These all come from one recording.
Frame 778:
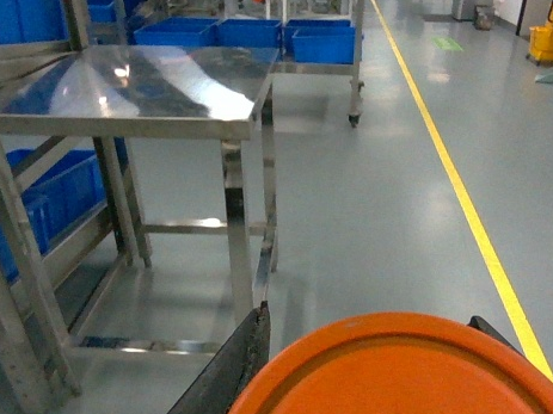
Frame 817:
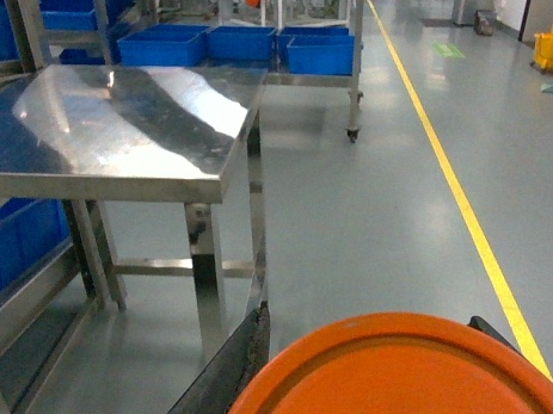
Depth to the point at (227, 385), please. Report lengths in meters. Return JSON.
{"value_m": 0.07}
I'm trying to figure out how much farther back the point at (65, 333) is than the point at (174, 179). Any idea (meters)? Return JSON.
{"value_m": 0.74}
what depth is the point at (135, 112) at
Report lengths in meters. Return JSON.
{"value_m": 0.92}
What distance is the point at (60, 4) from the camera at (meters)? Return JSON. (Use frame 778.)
{"value_m": 1.33}
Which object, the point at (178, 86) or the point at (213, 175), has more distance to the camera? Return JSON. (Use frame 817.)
{"value": "point at (178, 86)"}
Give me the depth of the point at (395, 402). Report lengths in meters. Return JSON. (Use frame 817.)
{"value_m": 0.06}
